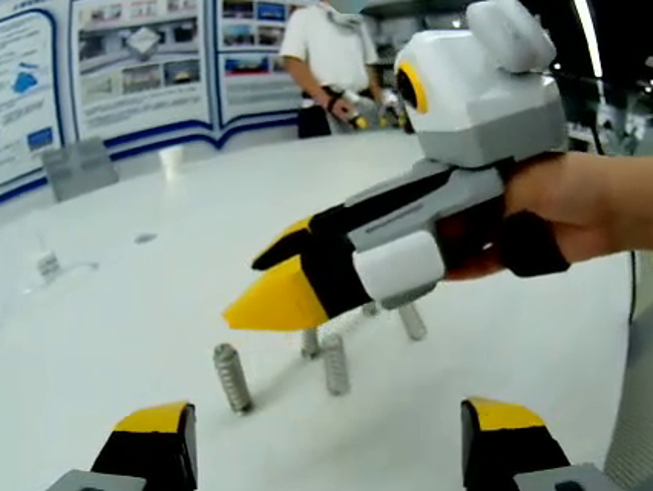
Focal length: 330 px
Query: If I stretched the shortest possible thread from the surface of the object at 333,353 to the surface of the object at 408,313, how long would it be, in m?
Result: 0.058 m
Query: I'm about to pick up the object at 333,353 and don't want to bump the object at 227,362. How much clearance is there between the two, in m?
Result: 0.053 m
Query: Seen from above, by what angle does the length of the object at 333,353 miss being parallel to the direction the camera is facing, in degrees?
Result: 6°
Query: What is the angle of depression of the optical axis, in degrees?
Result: 26°
